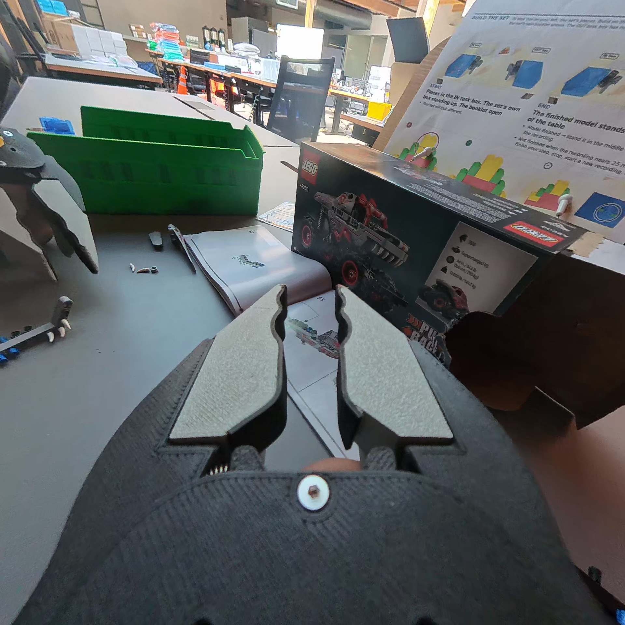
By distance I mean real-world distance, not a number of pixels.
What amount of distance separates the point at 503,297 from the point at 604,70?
266mm

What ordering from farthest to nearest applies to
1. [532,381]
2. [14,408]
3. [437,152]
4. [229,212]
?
[229,212]
[437,152]
[532,381]
[14,408]

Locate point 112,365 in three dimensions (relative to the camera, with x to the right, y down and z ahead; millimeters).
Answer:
(-166, 44, 218)

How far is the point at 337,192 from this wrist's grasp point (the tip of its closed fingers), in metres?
0.165

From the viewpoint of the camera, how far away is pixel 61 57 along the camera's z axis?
2309 millimetres

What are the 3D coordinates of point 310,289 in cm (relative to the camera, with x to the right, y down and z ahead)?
(-0.2, -2.8, 31.5)

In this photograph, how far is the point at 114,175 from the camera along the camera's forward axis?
14.17 inches

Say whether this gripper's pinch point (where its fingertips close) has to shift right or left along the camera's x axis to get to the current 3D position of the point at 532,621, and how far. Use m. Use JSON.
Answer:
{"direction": "right", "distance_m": 0.031}

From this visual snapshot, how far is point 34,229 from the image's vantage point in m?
0.282

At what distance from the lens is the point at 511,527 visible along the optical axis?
4.9 centimetres

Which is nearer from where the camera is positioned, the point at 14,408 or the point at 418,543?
the point at 418,543

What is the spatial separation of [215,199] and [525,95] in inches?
16.22

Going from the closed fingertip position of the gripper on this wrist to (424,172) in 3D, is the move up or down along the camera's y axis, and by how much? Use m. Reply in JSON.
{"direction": "up", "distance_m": 0.129}

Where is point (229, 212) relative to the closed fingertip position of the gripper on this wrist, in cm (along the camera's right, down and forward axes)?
(-14.0, -15.7, 29.3)

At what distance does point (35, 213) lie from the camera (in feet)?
0.900

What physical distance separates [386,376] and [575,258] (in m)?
0.155

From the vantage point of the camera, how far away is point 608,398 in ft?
0.696

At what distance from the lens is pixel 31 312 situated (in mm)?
246

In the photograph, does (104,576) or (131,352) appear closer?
(104,576)

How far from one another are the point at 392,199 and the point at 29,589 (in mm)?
324

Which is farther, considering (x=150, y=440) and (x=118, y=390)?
(x=118, y=390)

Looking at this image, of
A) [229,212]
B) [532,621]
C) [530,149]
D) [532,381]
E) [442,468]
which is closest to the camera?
[532,621]

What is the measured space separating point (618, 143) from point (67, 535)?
0.420 meters

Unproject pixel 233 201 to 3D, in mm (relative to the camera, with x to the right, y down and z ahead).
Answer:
(-130, -184, 433)

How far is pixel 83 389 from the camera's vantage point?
20.0 centimetres

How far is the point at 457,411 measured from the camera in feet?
0.229

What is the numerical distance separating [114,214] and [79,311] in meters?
0.220
